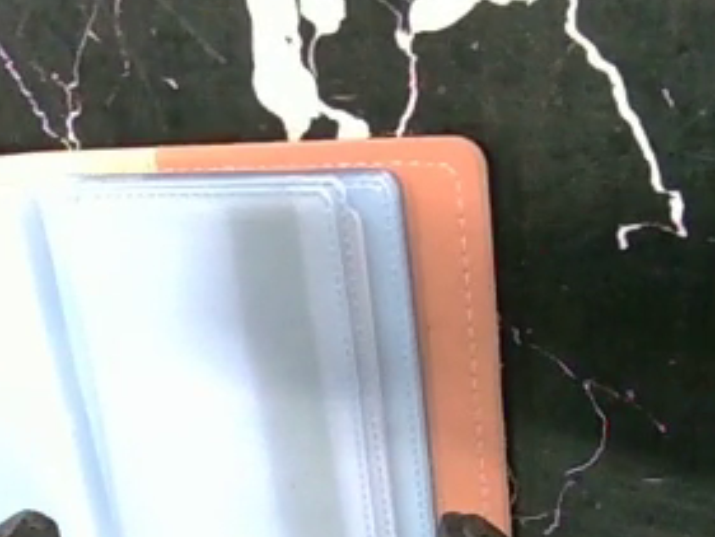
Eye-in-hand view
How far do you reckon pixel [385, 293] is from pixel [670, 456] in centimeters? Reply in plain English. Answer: Somewhere around 5.3 centimeters.
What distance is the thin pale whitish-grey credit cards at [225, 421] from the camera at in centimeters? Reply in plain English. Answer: Roughly 19.8 centimeters from the viewpoint.
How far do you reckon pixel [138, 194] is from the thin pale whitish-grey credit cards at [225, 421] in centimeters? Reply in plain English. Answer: Around 4.3 centimeters.
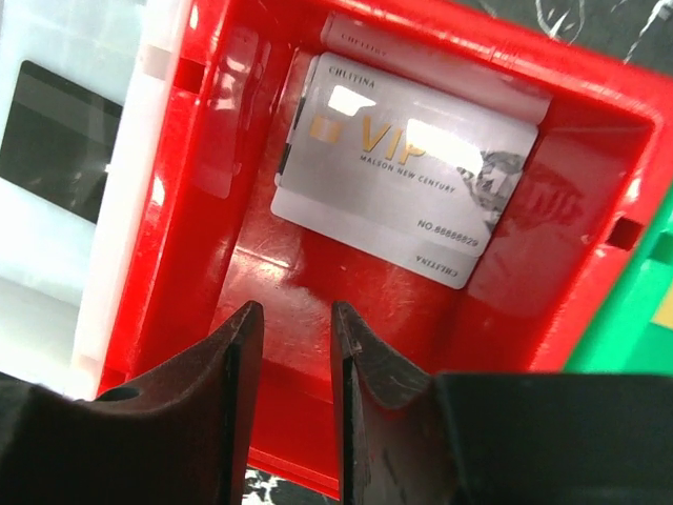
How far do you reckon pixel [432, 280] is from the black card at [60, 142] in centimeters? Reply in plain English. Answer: Somewhere around 17.2 centimeters.
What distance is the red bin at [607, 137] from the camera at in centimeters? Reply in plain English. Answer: Roughly 12.6 centimeters from the viewpoint.
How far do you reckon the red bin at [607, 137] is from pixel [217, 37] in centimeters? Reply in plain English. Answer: Around 10.5 centimeters.
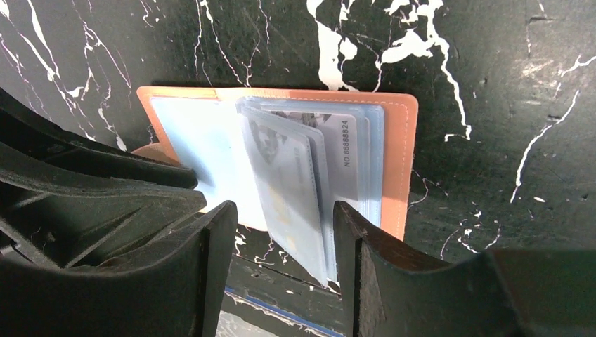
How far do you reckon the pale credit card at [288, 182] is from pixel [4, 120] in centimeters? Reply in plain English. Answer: Somewhere around 13.6 centimeters.
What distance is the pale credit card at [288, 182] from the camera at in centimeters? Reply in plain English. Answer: Roughly 16.2 centimeters from the viewpoint.
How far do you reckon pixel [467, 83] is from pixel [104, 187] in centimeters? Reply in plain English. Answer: Around 16.9 centimeters.
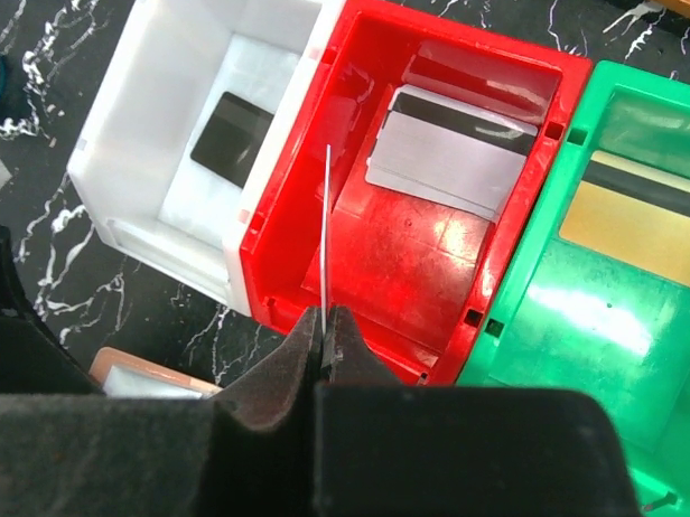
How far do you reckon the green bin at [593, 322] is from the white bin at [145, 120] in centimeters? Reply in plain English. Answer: Somewhere around 29.0 centimeters.
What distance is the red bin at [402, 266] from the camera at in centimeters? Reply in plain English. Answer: Roughly 29.6 centimeters from the viewpoint.
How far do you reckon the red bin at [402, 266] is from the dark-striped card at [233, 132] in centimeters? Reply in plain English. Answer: Around 14.8 centimeters.
